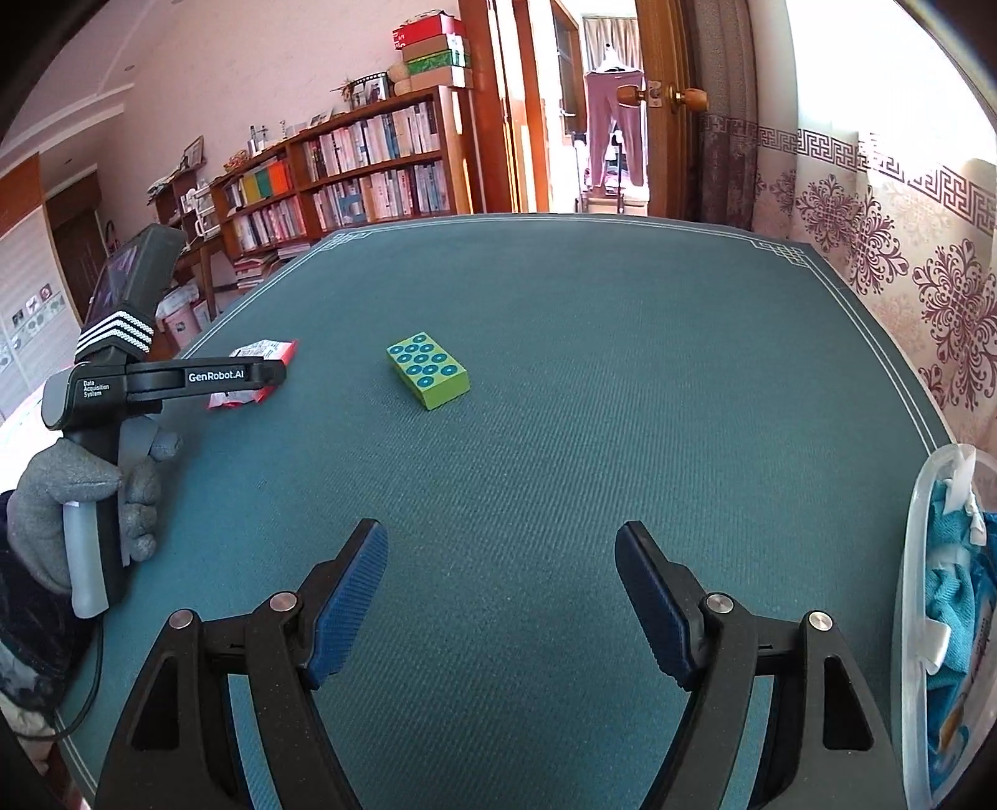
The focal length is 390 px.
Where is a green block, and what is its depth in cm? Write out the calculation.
Location: (429, 371)
Opposite edges: (406, 385), (448, 353)
Size in pixels = √((448 − 406)² + (385 − 353)²) = 53 px
True size ≈ 3.1 cm
Distance = focal length × true size ÷ size in pixels = 390 × 3.1 ÷ 53 = 22.8 cm
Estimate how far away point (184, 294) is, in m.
2.095
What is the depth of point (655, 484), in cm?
16.0
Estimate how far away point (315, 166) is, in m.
1.305
